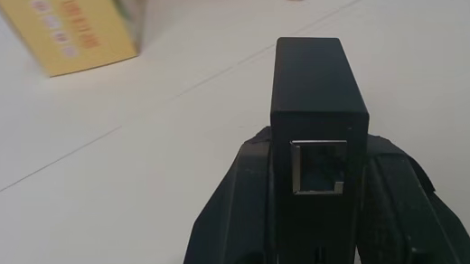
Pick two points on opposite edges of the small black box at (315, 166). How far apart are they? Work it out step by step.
Actual size ≈ 1.8 cm
Opposite edges: (273, 166), (362, 166)
Size in the image = 362 - 273 = 89 px
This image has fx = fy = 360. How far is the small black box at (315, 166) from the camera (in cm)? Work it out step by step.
Distance = focal length · actual size / size in the image = 360 · 1.8 / 89 = 7.3 cm
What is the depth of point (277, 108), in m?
0.07
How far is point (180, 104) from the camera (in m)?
0.19
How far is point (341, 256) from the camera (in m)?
0.08
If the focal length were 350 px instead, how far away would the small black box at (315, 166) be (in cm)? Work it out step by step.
Distance = focal length · actual size / size in the image = 350 · 1.8 / 89 = 7.1 cm
